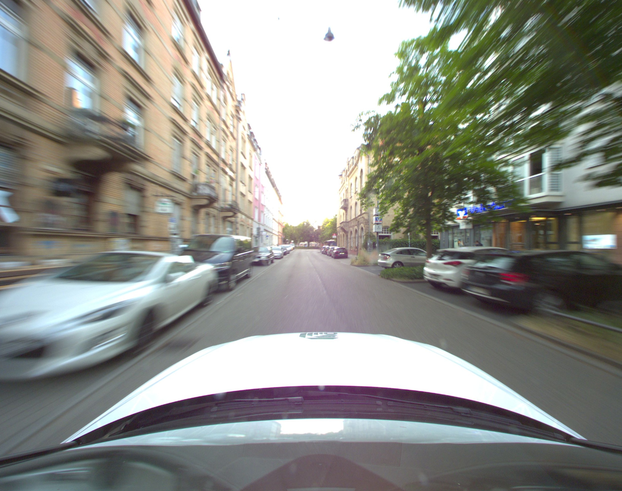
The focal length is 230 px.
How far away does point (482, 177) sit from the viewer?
9.19m

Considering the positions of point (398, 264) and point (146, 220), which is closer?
point (146, 220)

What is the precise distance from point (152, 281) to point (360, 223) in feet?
95.8

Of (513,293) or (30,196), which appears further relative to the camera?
(30,196)

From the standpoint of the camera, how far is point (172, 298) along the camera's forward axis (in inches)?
162

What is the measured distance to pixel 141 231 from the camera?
1054cm

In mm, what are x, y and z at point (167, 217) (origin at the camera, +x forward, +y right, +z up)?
(12402, -7896, 1410)

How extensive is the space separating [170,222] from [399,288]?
11.2 meters

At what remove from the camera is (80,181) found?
26.9ft

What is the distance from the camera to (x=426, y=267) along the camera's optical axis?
28.2 ft

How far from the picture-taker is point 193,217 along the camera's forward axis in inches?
623

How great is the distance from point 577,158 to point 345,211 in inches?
1421

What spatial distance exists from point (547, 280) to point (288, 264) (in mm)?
14936

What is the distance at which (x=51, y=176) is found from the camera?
665cm

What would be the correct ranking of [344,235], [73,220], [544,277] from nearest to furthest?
[544,277]
[73,220]
[344,235]

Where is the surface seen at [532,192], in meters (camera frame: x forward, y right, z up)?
(12.31, 11.49, 2.70)

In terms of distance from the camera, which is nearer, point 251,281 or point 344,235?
point 251,281

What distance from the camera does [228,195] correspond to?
22.5m

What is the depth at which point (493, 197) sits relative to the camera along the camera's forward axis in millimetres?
8202

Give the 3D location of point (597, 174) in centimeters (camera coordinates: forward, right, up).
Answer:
(536, 649, 159)

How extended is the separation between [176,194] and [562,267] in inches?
630

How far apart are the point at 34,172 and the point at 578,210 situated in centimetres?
1956

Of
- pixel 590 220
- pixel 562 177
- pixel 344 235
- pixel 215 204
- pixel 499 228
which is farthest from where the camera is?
pixel 344 235
